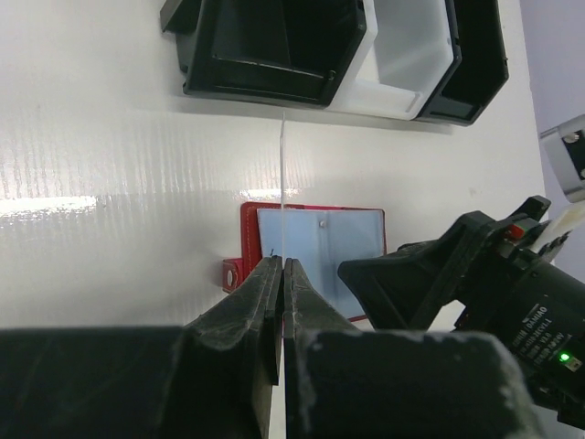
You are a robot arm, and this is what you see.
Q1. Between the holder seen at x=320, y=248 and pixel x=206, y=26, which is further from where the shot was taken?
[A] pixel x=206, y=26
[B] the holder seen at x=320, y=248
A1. [B]

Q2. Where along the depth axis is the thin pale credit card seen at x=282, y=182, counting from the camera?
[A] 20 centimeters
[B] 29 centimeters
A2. [B]

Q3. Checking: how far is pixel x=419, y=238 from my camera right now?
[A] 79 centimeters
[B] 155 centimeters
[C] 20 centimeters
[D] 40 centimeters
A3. [D]

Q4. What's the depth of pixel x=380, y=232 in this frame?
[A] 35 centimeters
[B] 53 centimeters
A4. [A]

